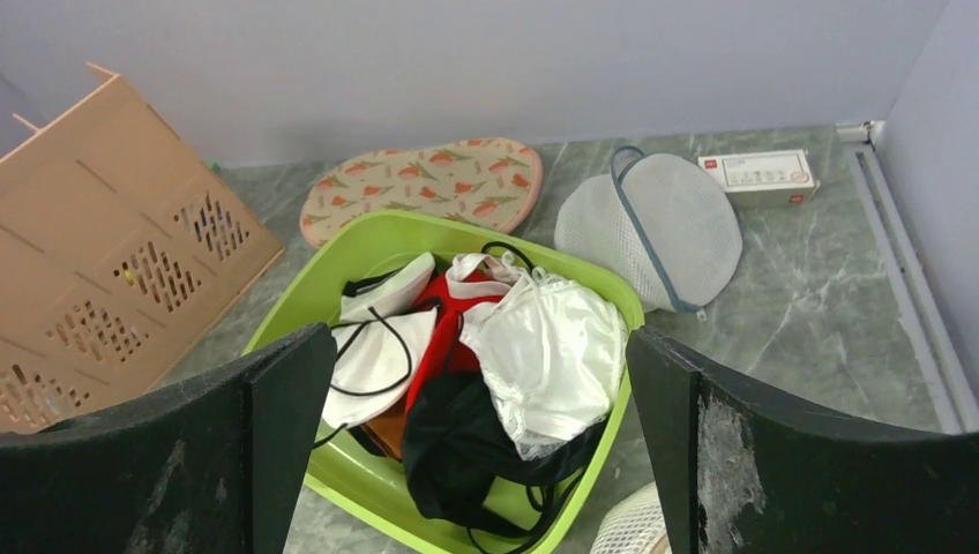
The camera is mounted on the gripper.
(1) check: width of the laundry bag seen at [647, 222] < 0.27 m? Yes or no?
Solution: yes
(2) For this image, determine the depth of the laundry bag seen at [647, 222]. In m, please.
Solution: 0.484
